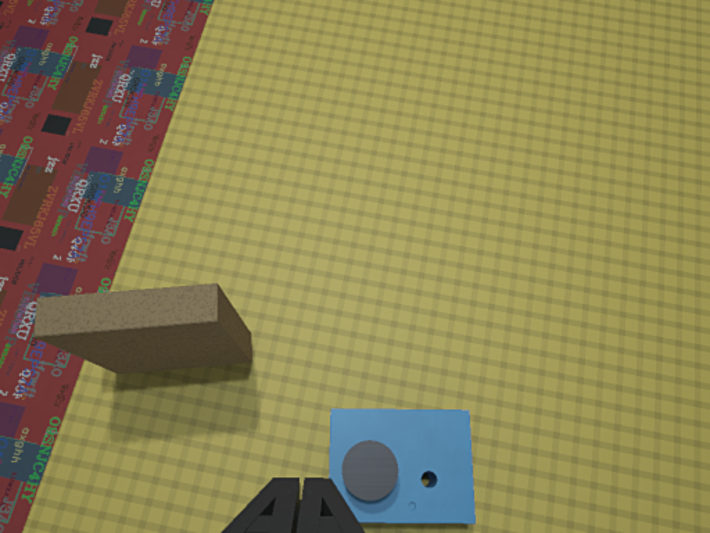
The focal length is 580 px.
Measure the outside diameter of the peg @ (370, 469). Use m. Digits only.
0.042
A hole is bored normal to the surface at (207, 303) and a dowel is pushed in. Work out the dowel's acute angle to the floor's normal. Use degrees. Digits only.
0
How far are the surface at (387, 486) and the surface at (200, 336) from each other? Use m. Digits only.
0.173
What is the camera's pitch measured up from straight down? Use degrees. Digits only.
20
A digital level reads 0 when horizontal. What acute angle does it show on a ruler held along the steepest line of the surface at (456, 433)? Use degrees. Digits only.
0
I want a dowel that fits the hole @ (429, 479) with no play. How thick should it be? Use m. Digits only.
0.013
